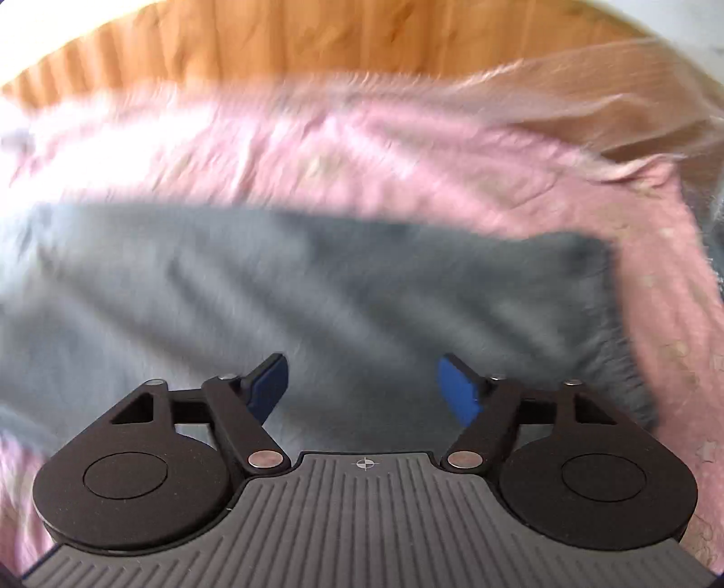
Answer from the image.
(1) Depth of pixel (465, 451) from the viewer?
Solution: Somewhere near 0.062 metres.
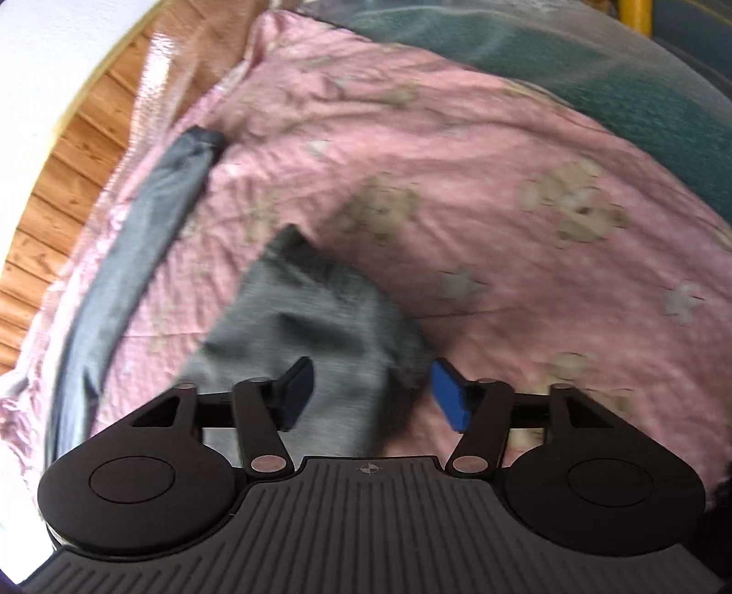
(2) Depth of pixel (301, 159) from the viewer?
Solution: Somewhere near 0.295 metres.
